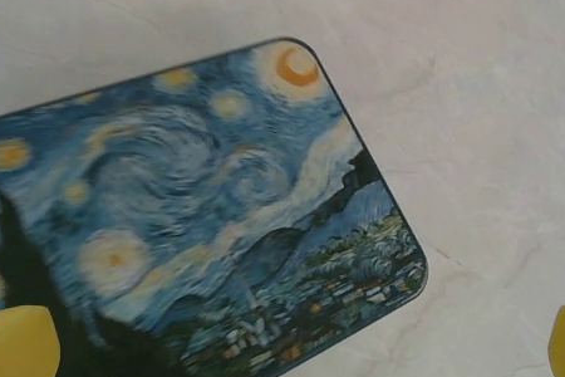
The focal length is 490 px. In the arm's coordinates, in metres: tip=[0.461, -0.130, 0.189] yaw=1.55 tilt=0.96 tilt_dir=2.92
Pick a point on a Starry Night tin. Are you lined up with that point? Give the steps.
Starry Night tin: at (201, 220)
Going straight down, the gripper lands at: (232, 363)
Gap right in the image ~ -0.015 m
Gap up in the image ~ 0.050 m
Image right, in the arm's axes = (cos(yaw), sin(yaw)) = (cos(1.55), sin(1.55)) = (0.021, 1.000)
Image up, in the arm's axes = (-sin(yaw), cos(yaw)) = (-1.000, 0.021)
Move = gap right * image right + gap up * image up = -0.015 * (0.021, 1.000) + 0.050 * (-1.000, 0.021) = (-0.050, -0.014) m
Goal = tip + move = (0.461, -0.130) + (-0.050, -0.014) = (0.411, -0.144) m
Distance to move = sqrt((-0.050)**2 + (-0.014)**2) = 0.052 m
Lined up (within 0.02 m)? 0.052 >= 0.02, so no
